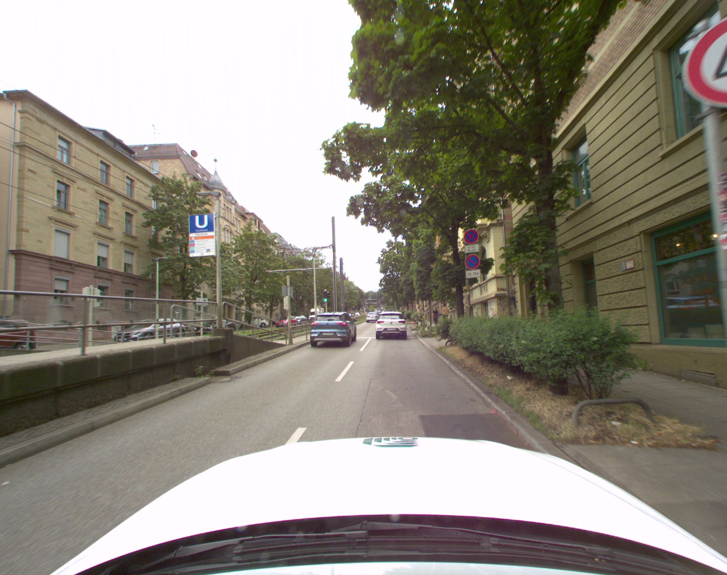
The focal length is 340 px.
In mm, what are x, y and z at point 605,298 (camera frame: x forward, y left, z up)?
(7838, -5944, -277)

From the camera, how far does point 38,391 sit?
4.42 metres

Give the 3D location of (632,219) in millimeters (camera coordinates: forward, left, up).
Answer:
(6946, -5798, 1425)

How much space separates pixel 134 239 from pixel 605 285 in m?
36.7

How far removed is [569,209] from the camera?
4.97 m

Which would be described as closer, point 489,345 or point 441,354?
point 489,345

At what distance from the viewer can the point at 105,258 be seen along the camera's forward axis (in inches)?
1168

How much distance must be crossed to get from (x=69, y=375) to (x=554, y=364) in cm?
640

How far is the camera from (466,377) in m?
6.90

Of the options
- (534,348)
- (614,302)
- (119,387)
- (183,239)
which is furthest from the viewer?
(183,239)

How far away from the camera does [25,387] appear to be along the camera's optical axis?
426 cm

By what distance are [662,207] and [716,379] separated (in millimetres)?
3211

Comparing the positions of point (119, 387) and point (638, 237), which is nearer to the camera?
point (119, 387)

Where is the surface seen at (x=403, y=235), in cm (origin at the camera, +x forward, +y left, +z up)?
(1289, -158, 193)

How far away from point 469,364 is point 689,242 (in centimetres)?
490

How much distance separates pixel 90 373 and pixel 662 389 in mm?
8801

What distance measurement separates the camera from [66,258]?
1033 inches

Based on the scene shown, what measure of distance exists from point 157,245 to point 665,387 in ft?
120

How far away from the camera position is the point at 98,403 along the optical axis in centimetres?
525

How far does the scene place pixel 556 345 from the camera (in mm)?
3740

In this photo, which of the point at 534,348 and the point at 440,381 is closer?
the point at 534,348

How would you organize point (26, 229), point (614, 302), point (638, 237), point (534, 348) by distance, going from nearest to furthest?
point (534, 348) → point (638, 237) → point (614, 302) → point (26, 229)

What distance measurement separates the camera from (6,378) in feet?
13.4
